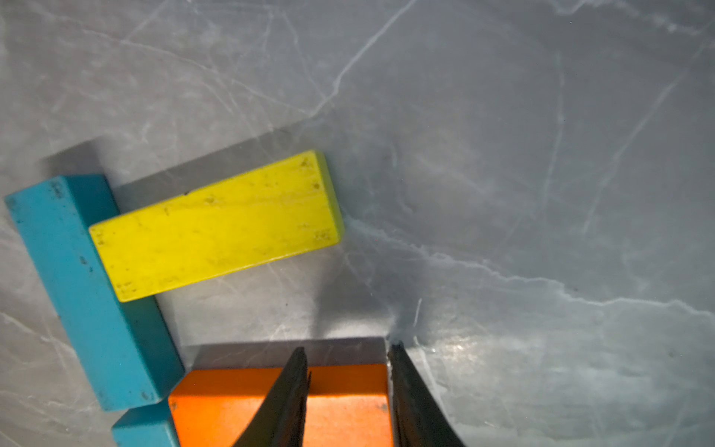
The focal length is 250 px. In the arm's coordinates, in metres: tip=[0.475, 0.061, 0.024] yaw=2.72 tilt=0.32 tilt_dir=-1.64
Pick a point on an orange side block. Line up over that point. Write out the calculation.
Orange side block: pixel (214, 401)
Spot straight below the gripper: (354, 343)
Error right in the picture ≈ -0.055 m
Error up in the picture ≈ -0.019 m
Picture right, in the arm's axes = (cos(yaw), sin(yaw)) = (cos(2.72), sin(2.72)) = (-0.912, 0.409)
Picture up, in the arm's axes = (-sin(yaw), cos(yaw)) = (-0.409, -0.912)
Move = error right × picture right + error up × picture up = -0.055 × (-0.912, 0.409) + (-0.019) × (-0.409, -0.912) = (0.058, -0.005) m
Goal = tip + move = (0.475, 0.061) + (0.058, -0.005) = (0.533, 0.056) m
Length of the move = √(0.058² + (-0.005)²) = 0.058 m
Already lined up (within 0.02 m)? 0.058 ≥ 0.02, so no
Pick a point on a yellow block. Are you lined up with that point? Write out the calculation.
Yellow block: pixel (264, 216)
Spot straight below the gripper: (354, 343)
Error right in the picture ≈ -0.029 m
Error up in the picture ≈ 0.053 m
Picture right, in the arm's axes = (cos(yaw), sin(yaw)) = (cos(2.72), sin(2.72)) = (-0.912, 0.409)
Picture up, in the arm's axes = (-sin(yaw), cos(yaw)) = (-0.409, -0.912)
Move = error right × picture right + error up × picture up = -0.029 × (-0.912, 0.409) + 0.053 × (-0.409, -0.912) = (0.005, -0.060) m
Goal = tip + move = (0.475, 0.061) + (0.005, -0.060) = (0.480, 0.001) m
Length of the move = √(0.005² + (-0.060)²) = 0.060 m
Lined up (within 0.02 m)? 0.060 ≥ 0.02, so no
